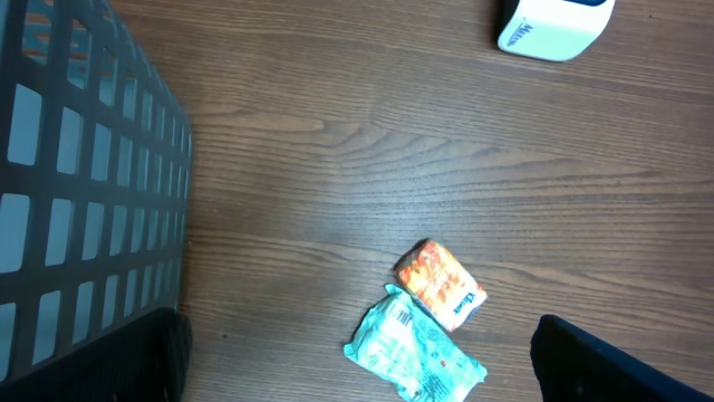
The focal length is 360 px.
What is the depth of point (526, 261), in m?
0.376
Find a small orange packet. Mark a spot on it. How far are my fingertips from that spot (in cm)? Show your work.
Where the fingertips would meet: at (354, 330), depth: about 9.5 cm
Small orange packet: at (440, 284), depth: about 33.8 cm
Ahead = object depth - fingertip depth = 33.8 - 9.5 = 24.3 cm
Right of the fingertips: about 7.7 cm
Down from the fingertips: about 4.3 cm
Distance = sqrt(ahead^2 + right^2 + down^2) = sqrt(24.3^2 + 7.7^2 + 4.3^2) = 25.9 cm
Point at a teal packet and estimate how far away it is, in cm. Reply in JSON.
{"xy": [403, 347], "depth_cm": 33.6}
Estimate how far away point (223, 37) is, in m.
0.366
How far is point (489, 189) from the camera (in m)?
0.378
